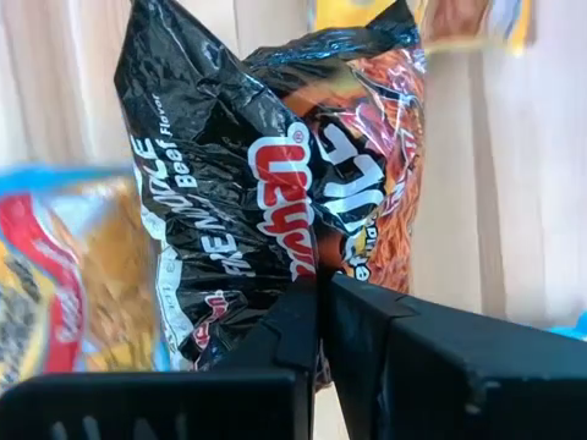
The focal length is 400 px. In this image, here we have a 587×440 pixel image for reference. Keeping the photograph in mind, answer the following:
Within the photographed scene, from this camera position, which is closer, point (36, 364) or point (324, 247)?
point (324, 247)

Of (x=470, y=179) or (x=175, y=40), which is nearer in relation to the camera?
(x=175, y=40)

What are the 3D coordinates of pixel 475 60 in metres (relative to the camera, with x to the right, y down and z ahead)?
(0.106, -0.093, 0.233)

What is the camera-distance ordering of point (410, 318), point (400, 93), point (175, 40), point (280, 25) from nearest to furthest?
point (410, 318)
point (175, 40)
point (400, 93)
point (280, 25)

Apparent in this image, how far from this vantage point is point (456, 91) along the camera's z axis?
23.3 cm

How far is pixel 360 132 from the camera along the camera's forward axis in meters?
0.101

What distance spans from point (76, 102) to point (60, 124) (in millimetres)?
15

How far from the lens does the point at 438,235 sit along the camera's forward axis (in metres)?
0.240

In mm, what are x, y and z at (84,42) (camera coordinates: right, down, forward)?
(-112, -96, 208)

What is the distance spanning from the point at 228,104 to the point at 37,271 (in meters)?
0.134

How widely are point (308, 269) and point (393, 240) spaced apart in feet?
0.097

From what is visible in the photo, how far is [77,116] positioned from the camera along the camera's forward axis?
21.1 centimetres

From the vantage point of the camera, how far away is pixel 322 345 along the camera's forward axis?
0.096 metres

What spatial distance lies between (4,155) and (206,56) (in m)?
0.179

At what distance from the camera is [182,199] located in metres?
0.103

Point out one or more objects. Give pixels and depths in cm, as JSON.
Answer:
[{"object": "black packet", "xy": [223, 183], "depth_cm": 9.9}, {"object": "black-and-red Maruchan noodle packet", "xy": [278, 183], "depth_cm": 9.6}]

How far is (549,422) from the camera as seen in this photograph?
0.118 feet

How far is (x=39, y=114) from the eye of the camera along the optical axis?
0.683ft
